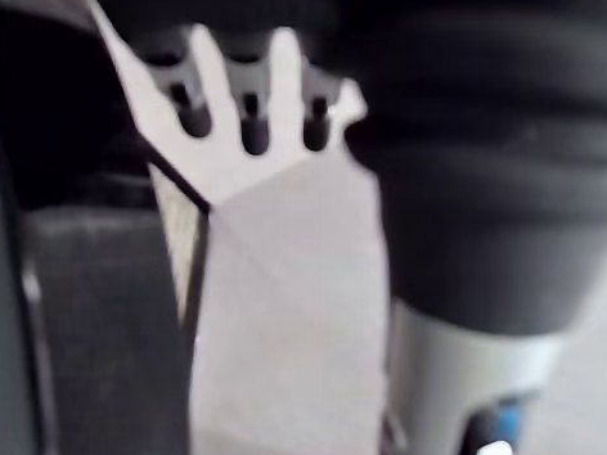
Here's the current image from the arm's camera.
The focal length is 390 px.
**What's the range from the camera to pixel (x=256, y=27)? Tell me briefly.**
Seen from the camera, pixel (x=256, y=27) lies at a depth of 8.1 centimetres.

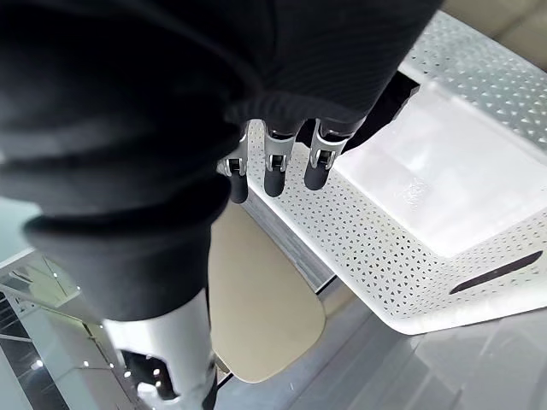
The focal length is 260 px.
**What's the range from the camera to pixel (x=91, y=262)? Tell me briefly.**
Seen from the camera, pixel (x=91, y=262) lies at a depth of 5.2 centimetres.

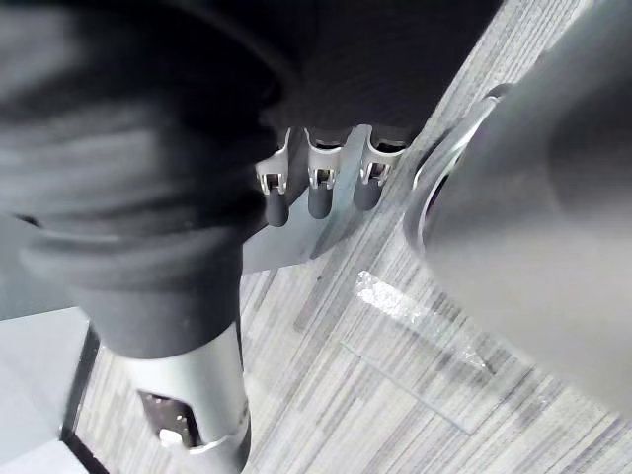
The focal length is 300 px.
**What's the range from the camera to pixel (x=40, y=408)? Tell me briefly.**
Seen from the camera, pixel (x=40, y=408) lies at a depth of 98.6 centimetres.

